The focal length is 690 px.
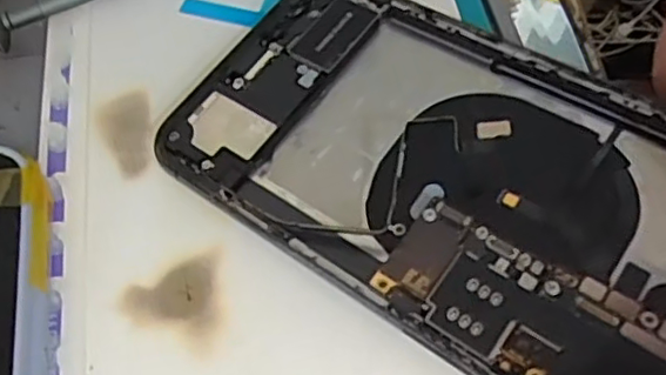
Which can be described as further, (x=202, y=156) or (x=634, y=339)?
(x=202, y=156)

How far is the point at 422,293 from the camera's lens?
0.494 feet

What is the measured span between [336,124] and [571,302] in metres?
0.067

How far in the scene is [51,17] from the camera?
0.650 feet

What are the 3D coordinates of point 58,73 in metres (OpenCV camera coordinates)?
(-0.079, -0.033, 0.188)

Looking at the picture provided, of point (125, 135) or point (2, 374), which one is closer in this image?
point (2, 374)

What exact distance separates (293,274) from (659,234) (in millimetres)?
78

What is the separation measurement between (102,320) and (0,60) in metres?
0.096

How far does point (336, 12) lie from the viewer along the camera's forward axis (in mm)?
191

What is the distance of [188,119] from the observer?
0.176 metres

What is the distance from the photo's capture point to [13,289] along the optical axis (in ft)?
0.486

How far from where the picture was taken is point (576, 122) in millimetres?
174

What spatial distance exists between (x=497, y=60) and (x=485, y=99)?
0.012m

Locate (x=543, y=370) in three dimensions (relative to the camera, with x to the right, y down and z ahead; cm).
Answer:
(3.9, 3.5, 14.1)

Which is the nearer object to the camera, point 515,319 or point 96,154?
point 515,319

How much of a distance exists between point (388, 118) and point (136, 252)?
7.1 centimetres

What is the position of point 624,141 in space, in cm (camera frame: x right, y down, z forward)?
(6.6, -1.1, 17.1)

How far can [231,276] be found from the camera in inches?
6.27

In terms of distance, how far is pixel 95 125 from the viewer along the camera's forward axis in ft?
0.591

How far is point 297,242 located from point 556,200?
5.8 centimetres

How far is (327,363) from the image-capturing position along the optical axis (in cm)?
15.0
